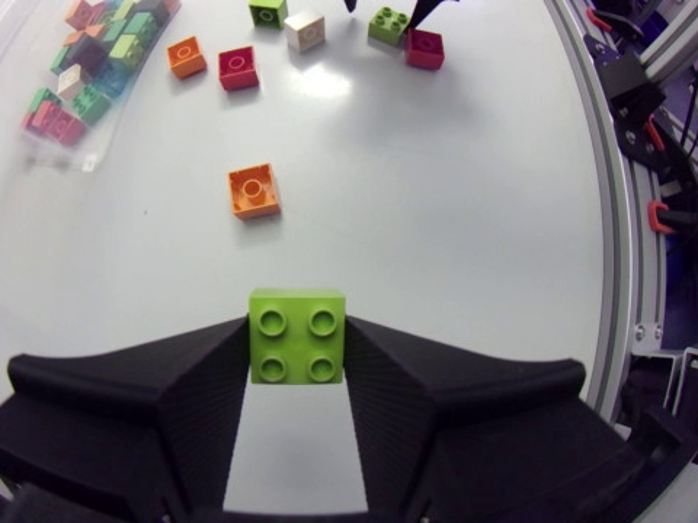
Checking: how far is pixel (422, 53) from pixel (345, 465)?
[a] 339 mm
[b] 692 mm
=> a
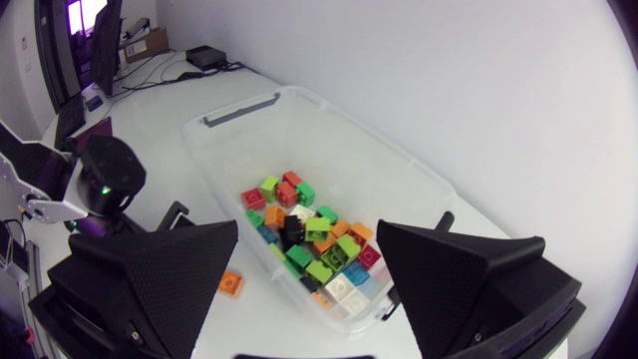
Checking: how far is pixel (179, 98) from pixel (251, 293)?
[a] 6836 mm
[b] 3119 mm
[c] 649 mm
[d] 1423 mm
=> c
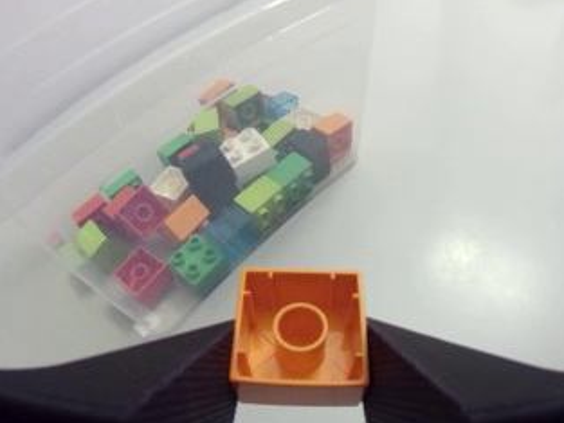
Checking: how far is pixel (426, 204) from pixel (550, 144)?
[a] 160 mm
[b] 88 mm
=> a
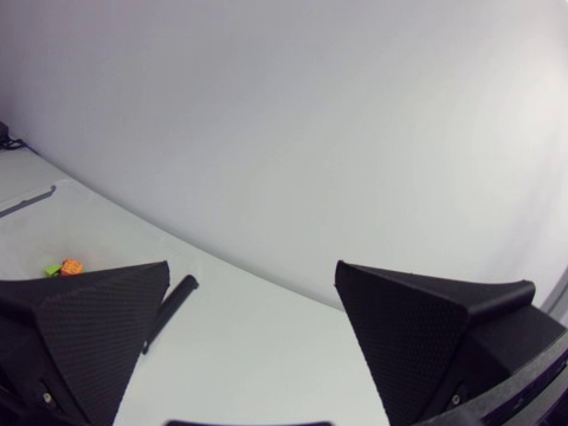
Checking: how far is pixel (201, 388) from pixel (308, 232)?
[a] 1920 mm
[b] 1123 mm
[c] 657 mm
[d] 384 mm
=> d
